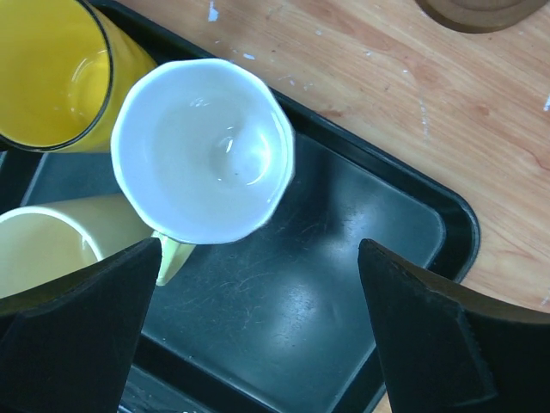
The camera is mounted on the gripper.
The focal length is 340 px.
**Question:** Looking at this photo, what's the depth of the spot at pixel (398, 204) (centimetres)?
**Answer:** around 25 cm

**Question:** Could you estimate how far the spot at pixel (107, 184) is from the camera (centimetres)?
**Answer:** around 27 cm

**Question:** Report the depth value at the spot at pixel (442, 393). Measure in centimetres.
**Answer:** around 8 cm

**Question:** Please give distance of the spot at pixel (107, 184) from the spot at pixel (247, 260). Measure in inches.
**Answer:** around 5 in

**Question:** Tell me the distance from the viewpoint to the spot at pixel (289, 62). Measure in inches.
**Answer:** around 10 in

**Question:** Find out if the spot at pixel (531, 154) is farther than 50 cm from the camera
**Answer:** no

